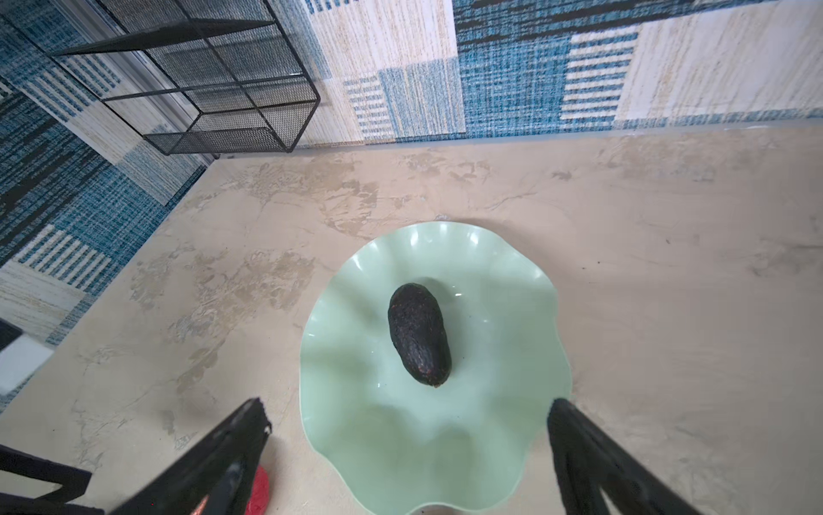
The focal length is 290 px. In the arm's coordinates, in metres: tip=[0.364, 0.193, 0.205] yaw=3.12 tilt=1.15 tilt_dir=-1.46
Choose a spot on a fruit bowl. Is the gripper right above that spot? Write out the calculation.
Fruit bowl: at (418, 446)
Going straight down, the gripper lands at: (463, 462)
Error right in the image ~ -0.037 m
Error up in the image ~ 0.013 m
Image right, in the arm's axes = (cos(yaw), sin(yaw)) = (cos(3.12), sin(3.12)) = (-1.000, 0.022)
Image up, in the arm's axes = (-sin(yaw), cos(yaw)) = (-0.022, -1.000)
Move = error right * image right + error up * image up = -0.037 * (-1.000, 0.022) + 0.013 * (-0.022, -1.000) = (0.037, -0.014) m
Goal = tip + move = (0.364, 0.193) + (0.037, -0.014) = (0.401, 0.179) m
Distance to move = sqrt(0.037**2 + (-0.014)**2) = 0.040 m
Lined up (within 0.02 m)? 0.040 >= 0.02, so no
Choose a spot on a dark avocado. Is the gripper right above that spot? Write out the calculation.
Dark avocado: at (416, 317)
Going straight down, the gripper lands at: (463, 462)
Error right in the image ~ -0.027 m
Error up in the image ~ 0.101 m
Image right, in the arm's axes = (cos(yaw), sin(yaw)) = (cos(3.12), sin(3.12)) = (-1.000, 0.022)
Image up, in the arm's axes = (-sin(yaw), cos(yaw)) = (-0.022, -1.000)
Move = error right * image right + error up * image up = -0.027 * (-1.000, 0.022) + 0.101 * (-0.022, -1.000) = (0.025, -0.102) m
Goal = tip + move = (0.364, 0.193) + (0.025, -0.102) = (0.389, 0.091) m
Distance to move = sqrt(0.025**2 + (-0.102)**2) = 0.105 m
Lined up (within 0.02 m)? 0.105 >= 0.02, so no
